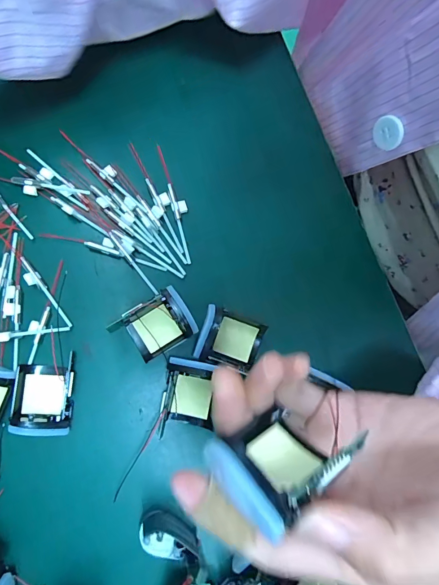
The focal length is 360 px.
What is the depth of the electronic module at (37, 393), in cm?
23.1
